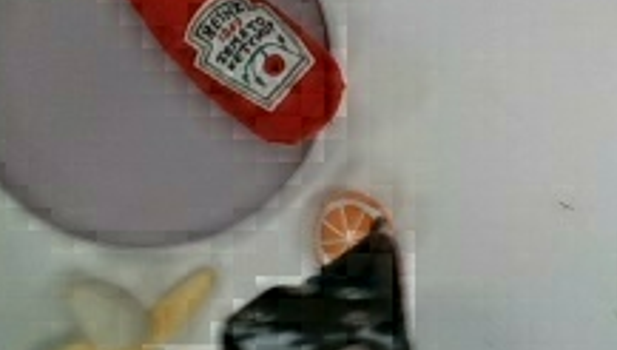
The distance of the ketchup bottle at (208, 32) from the orange slice at (348, 220) is about 0.16m.
The orange slice at (348, 220) has a depth from the camera of 0.60m.
The camera sees the ketchup bottle at (208, 32) at a depth of 0.54m.
The photo places the spot at (81, 192) at a depth of 0.59m.
From the camera, the spot at (191, 337) is more distant than the spot at (351, 320) by 0.47m.
The spot at (214, 180) lies at a distance from the spot at (220, 166) of about 0.01m.
In this image, the depth of the spot at (191, 186) is roughly 0.59m.
Relative to the camera, the spot at (29, 189) sits at a depth of 0.59m.
